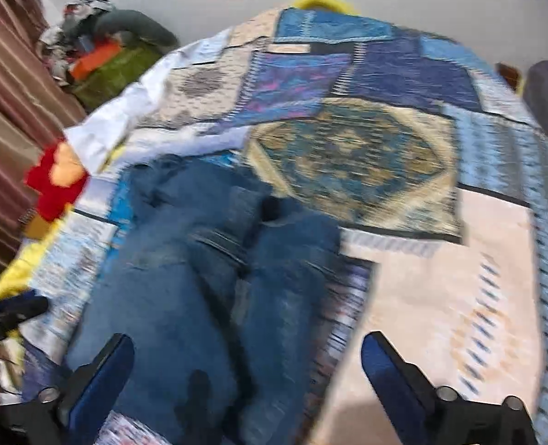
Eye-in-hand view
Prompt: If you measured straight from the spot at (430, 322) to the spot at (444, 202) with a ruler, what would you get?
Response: 11.7cm

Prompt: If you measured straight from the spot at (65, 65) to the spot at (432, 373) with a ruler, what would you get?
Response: 211.6cm

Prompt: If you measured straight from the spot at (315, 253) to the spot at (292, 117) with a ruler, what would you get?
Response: 21.3cm

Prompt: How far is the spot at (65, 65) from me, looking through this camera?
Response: 123.0cm

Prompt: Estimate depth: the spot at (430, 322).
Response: 18.1cm

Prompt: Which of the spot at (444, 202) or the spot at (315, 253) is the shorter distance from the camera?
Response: the spot at (315, 253)

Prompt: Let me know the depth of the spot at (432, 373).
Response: 15.9cm

